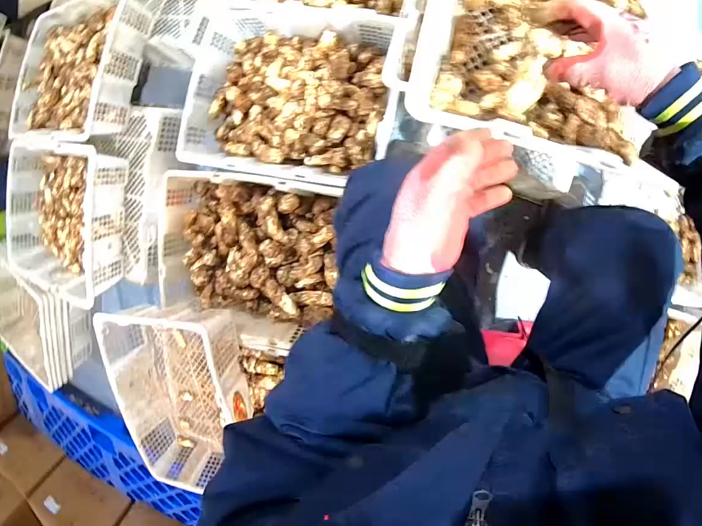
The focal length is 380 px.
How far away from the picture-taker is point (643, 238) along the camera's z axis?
0.333m

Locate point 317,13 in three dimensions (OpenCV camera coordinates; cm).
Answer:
(-10.5, -51.7, 66.5)

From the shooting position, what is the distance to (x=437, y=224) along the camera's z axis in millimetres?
272

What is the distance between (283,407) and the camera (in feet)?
1.042

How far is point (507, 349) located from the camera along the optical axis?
686 millimetres

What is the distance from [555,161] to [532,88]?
472 millimetres

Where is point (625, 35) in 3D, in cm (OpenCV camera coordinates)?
(18.5, -16.8, 17.7)

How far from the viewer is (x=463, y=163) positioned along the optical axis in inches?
10.56

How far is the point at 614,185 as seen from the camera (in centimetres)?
74.1

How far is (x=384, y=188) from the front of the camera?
371mm

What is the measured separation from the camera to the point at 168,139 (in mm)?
785

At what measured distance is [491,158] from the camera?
307mm

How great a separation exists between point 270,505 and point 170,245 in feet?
2.502

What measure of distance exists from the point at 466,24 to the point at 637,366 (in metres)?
0.522

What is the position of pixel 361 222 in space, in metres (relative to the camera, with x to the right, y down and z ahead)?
(0.011, -0.042, 0.386)

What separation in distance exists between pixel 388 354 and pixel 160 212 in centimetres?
71.1

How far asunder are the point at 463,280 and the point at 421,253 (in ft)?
0.539
